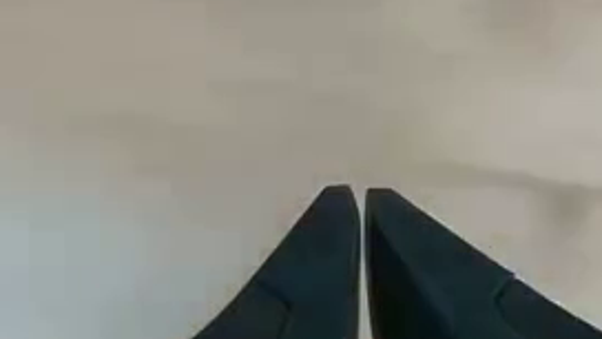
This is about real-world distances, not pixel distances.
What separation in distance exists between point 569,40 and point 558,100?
1.3 cm

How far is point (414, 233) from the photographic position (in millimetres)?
88

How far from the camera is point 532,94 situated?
0.14 m

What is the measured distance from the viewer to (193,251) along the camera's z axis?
0.472ft

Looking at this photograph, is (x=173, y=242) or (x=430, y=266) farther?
(x=173, y=242)

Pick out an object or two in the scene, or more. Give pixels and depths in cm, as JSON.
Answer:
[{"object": "bare table", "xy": [47, 142], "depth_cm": 14.7}]

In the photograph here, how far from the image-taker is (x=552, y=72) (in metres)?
0.14

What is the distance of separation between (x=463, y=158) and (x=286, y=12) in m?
0.05

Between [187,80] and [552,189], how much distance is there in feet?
0.25

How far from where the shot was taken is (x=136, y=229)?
0.475 ft

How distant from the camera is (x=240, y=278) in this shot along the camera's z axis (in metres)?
0.14

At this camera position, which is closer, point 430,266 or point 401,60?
point 430,266

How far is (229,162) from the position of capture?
5.71 inches

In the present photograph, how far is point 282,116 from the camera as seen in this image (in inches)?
5.72

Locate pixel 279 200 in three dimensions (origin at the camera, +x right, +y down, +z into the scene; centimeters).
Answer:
(-0.4, 0.6, 14.4)

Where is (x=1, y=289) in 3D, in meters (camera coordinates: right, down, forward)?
(-0.059, 0.023, 0.145)
